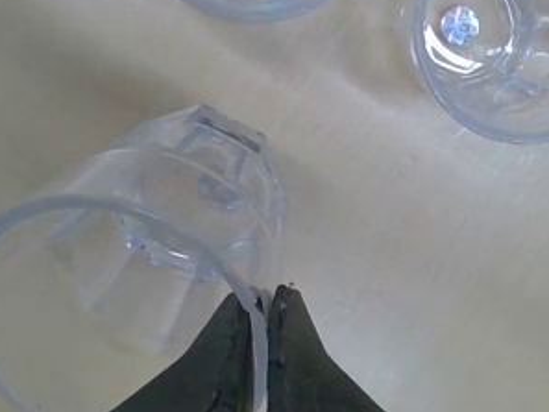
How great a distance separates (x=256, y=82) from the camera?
259 mm

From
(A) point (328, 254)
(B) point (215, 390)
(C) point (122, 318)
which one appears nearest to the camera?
(B) point (215, 390)

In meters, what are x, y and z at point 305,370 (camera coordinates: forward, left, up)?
(0.099, -0.004, -0.022)

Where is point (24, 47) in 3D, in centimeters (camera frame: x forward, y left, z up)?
(25.4, 8.6, 5.5)

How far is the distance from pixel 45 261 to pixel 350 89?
0.395ft

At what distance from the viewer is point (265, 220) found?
0.249 meters

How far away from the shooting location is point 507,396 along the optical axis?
291 mm

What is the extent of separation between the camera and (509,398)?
0.291 metres

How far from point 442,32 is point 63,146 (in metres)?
0.140

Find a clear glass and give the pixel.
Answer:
[130,263]

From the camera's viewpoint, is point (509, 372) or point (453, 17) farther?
point (509, 372)

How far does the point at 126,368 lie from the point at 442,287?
12.2 centimetres

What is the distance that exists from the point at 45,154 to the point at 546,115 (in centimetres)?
18.2

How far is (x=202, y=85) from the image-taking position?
0.851ft

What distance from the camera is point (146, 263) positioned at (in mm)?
237

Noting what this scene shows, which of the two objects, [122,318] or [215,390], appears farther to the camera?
[122,318]

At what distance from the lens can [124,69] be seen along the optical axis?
0.844 ft

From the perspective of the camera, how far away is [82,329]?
255mm
